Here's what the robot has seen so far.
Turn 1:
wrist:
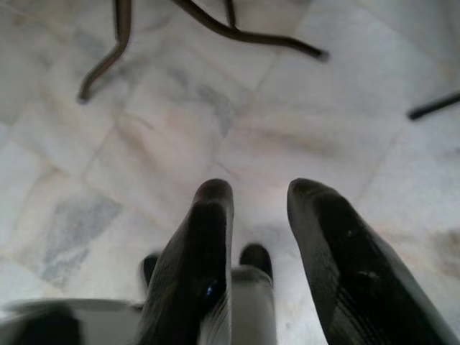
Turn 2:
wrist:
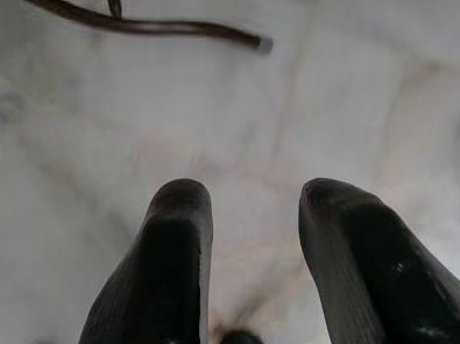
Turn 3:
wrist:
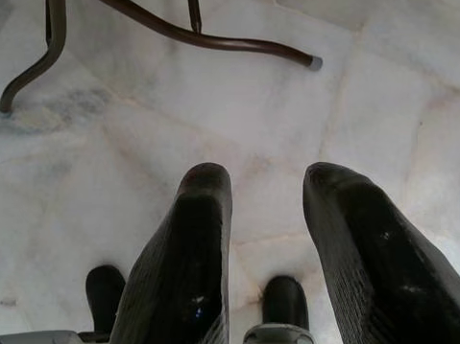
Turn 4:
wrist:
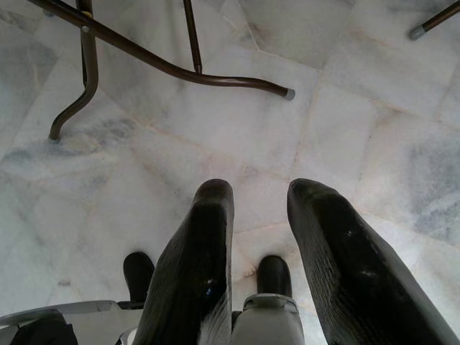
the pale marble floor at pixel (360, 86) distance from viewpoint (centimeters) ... 68.7
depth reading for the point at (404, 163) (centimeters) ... 63.7
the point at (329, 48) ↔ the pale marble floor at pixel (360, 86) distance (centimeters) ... 12.6
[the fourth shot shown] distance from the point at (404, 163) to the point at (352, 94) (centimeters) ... 19.5
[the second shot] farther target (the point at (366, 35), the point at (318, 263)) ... point at (366, 35)
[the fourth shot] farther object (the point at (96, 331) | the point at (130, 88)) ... point at (130, 88)
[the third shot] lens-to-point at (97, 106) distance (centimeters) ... 75.0
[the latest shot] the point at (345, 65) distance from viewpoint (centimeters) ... 70.5
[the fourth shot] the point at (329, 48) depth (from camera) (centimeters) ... 72.1
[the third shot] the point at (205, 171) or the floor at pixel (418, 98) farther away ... floor at pixel (418, 98)
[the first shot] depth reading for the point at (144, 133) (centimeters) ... 71.0
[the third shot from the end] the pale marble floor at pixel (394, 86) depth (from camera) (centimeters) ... 69.2
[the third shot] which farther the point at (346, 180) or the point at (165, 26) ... point at (165, 26)
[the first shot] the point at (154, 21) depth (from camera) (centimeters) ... 79.9
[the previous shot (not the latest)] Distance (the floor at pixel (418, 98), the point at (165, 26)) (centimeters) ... 44.4
